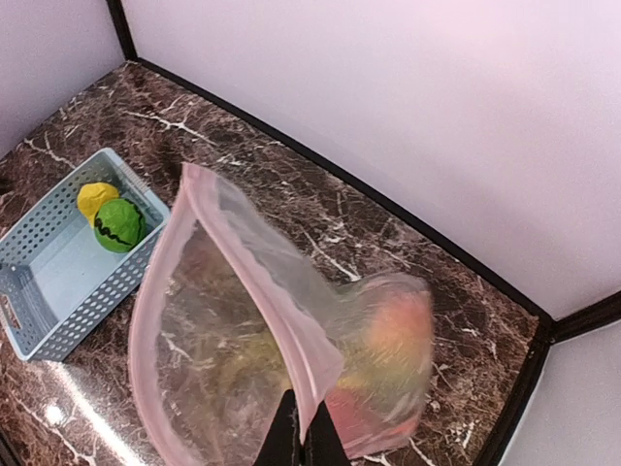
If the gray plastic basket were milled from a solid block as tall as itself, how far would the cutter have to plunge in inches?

3.2

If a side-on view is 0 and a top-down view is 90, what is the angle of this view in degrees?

61

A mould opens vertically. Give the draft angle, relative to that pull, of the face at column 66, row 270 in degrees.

90

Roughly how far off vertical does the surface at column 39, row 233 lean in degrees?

6

